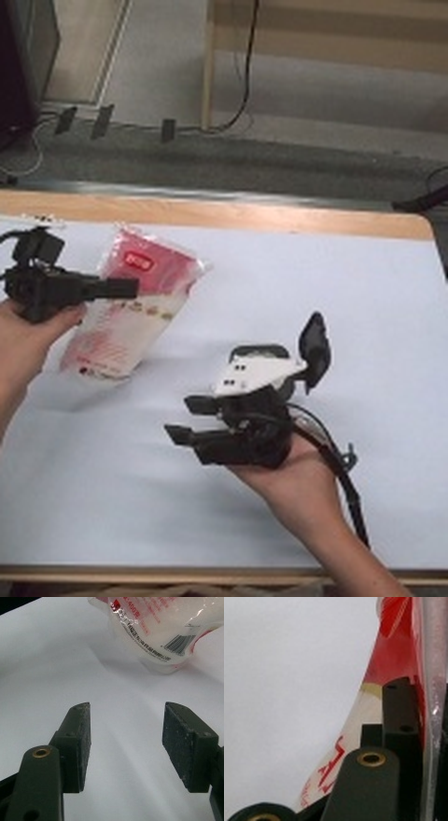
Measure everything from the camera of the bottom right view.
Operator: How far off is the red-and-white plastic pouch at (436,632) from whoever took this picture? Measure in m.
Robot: The camera is 0.087 metres from the red-and-white plastic pouch at (436,632).
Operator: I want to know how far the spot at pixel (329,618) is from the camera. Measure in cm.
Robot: The camera is 35.6 centimetres from the spot at pixel (329,618).
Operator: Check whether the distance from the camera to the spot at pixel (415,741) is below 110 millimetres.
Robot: Yes.
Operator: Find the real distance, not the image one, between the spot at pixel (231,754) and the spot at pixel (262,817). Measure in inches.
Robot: My estimate is 6.9 inches.
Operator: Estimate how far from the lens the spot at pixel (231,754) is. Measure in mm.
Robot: 230 millimetres or so.
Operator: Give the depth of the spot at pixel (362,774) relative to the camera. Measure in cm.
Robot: Roughly 7.1 centimetres from the viewpoint.
